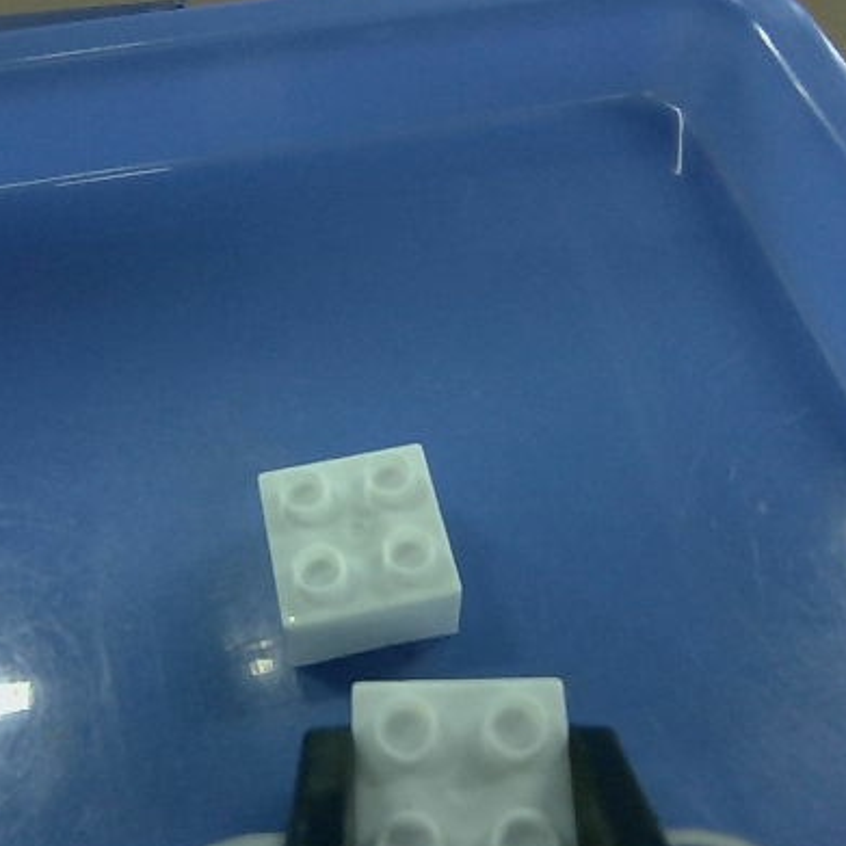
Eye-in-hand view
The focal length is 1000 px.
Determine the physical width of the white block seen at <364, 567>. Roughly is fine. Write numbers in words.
three centimetres
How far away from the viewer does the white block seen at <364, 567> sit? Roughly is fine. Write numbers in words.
eighteen centimetres
